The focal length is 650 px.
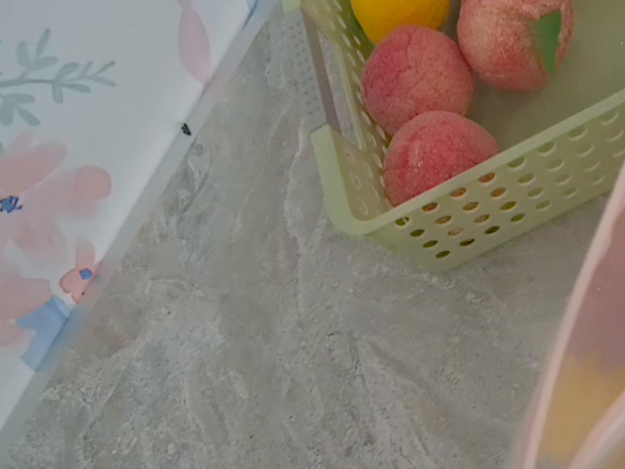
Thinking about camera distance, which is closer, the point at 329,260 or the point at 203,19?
the point at 329,260

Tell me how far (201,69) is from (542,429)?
50.5 centimetres

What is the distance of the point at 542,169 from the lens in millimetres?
288

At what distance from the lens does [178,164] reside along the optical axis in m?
0.53

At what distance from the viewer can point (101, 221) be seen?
0.55 meters

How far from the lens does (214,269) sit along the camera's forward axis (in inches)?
18.26

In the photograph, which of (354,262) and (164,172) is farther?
(164,172)

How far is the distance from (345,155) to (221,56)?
255mm

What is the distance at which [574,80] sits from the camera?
0.35 m

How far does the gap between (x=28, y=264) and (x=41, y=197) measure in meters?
0.04

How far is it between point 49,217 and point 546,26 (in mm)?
365

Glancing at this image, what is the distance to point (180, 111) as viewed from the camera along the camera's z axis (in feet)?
1.83

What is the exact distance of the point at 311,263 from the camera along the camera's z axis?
1.378 ft

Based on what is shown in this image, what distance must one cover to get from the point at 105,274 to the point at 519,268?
12.39 inches

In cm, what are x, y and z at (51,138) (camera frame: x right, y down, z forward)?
(-16.2, -5.9, 51.1)

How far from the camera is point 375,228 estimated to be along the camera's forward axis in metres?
0.30

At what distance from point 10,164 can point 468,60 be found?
0.31 metres

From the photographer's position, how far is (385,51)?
358mm

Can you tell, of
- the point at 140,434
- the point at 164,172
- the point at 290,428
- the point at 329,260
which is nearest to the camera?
the point at 290,428

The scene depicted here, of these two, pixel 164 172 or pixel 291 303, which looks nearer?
pixel 291 303

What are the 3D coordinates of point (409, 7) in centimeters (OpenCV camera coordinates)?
(5.8, -12.4, 38.7)

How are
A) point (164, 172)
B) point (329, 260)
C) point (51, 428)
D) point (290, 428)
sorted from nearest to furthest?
1. point (290, 428)
2. point (329, 260)
3. point (51, 428)
4. point (164, 172)

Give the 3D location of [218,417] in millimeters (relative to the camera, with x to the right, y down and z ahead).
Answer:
(-50, 103, 418)
